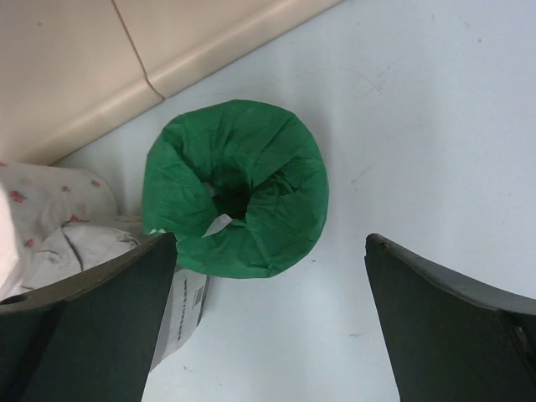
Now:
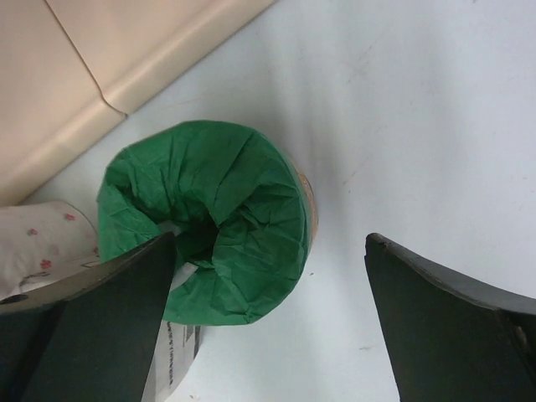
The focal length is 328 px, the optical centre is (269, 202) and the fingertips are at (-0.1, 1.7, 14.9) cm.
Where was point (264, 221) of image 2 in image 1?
[295, 186]
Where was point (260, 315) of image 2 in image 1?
[279, 270]
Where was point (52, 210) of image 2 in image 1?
[81, 175]
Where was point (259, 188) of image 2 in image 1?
[294, 159]
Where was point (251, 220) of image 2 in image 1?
[285, 184]
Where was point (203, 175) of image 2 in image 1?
[246, 144]
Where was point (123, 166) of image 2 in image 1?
[177, 129]
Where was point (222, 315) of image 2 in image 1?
[245, 267]
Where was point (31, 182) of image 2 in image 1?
[66, 146]
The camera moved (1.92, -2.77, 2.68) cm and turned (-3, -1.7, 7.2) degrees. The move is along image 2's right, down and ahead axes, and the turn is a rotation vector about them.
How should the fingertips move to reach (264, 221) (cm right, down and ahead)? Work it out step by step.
In image 1: (295, 186)
Lens distortion: small
Without the rotation = (295, 186) rotated by (3, 1.7, -7.2) degrees = (302, 165)
Parallax in y = 165 - 221 = -56 px
Pixels from centre = 165 - 202 = -37 px
Depth = (focal length × move down - pixels from centre × move ahead) / parallax = (328 × (-2.77) - (-37) × 2.68) / (-56) = (-908.56 - (-99.16)) / (-56) = -809.4 / (-56) = 14.5 cm
Right of the camera = (x - centre x) × depth / focal length = (264 - 269) × 14.5 / 328 = -0.2 cm
Down from the camera = (y - centre y) × depth / focal length = (221 - 202) × 14.5 / 328 = 0.8 cm
Offset = (right, down, depth) - fingertips = (-0.2, 0.8, 14.5) - (-0.1, 1.7, 14.9) = (-0.1, -0.9, -0.4) cm
Between the fingers? yes
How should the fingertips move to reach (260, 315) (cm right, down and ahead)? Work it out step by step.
In image 1: (279, 270)
Lens distortion: small
Without the rotation = (279, 270) rotated by (3, 1.7, -7.2) degrees = (296, 250)
Parallax in y = 250 - 315 = -65 px
Pixels from centre = 250 - 202 = 48 px
Depth = (focal length × move down - pixels from centre × move ahead) / parallax = (328 × (-2.77) - 48 × 2.68) / (-65) = (-908.56 - 128.64) / (-65) = -1037.2 / (-65) = 16.0 cm
Right of the camera = (x - centre x) × depth / focal length = (260 - 269) × 16.0 / 328 = -0.4 cm
Down from the camera = (y - centre y) × depth / focal length = (315 - 202) × 16.0 / 328 = 5.5 cm
Offset = (right, down, depth) - fingertips = (-0.4, 5.5, 16.0) - (-0.1, 1.7, 14.9) = (-0.3, 3.8, 1.1) cm
Between the fingers? no
